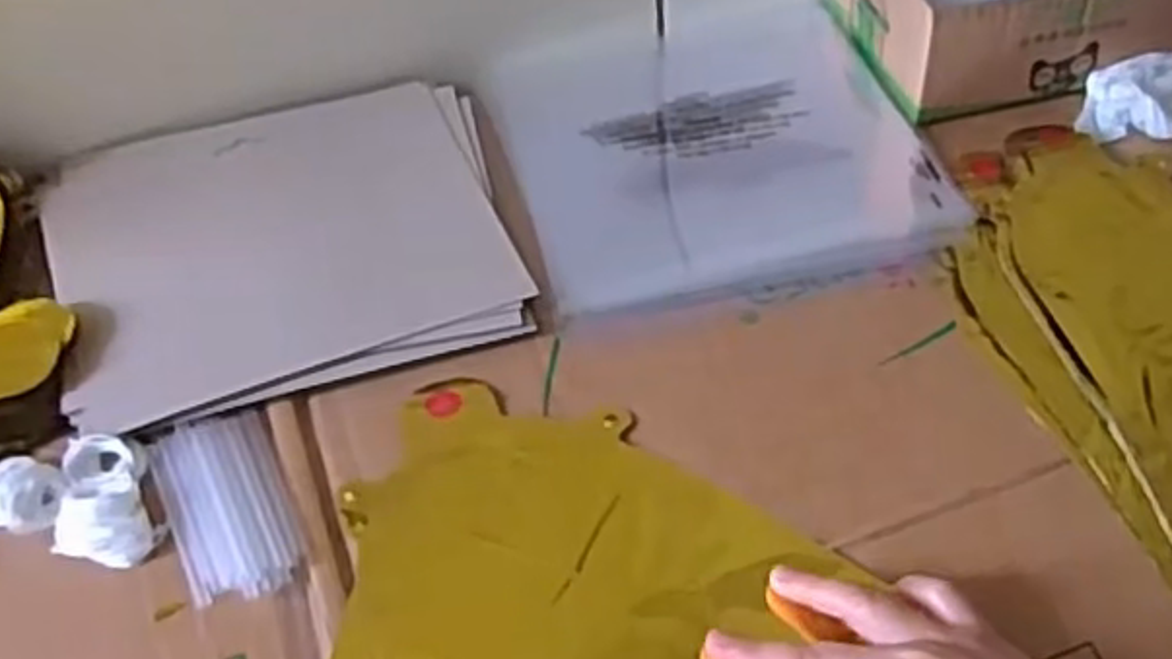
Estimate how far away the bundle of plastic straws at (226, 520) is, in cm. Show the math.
Opposite edges: (201, 420), (255, 599)
Actual size ≈ 7.6 cm
Size in pixels = √((255 − 201)² + (599 − 420)²) = 187 px
Focal length ≈ 1200 px
Distance = focal length × actual size / size in pixels = 1200 × 7.6 / 187 = 48.8 cm
